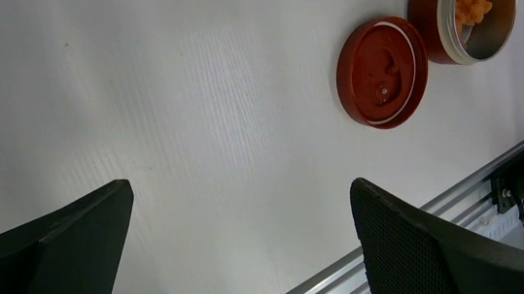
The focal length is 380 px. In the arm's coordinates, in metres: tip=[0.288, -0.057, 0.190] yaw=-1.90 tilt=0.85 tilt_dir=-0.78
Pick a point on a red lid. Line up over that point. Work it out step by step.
Red lid: at (382, 69)
Going straight down, the gripper lands at: (142, 139)
Offset right in the picture ≈ 0.258 m
Offset up in the picture ≈ 0.062 m
Picture right, in the arm's axes = (cos(yaw), sin(yaw)) = (cos(-1.90), sin(-1.90)) = (-0.323, -0.946)
Picture up, in the arm's axes = (-sin(yaw), cos(yaw)) = (0.946, -0.323)
Move = offset right × picture right + offset up × picture up = 0.258 × (-0.323, -0.946) + 0.062 × (0.946, -0.323) = (-0.025, -0.264) m
Target = tip + move = (0.288, -0.057) + (-0.025, -0.264) = (0.263, -0.321) m
Distance to move = √((-0.025)² + (-0.264)²) = 0.265 m
Already lined up (within 0.02 m)? 0.265 ≥ 0.02, so no
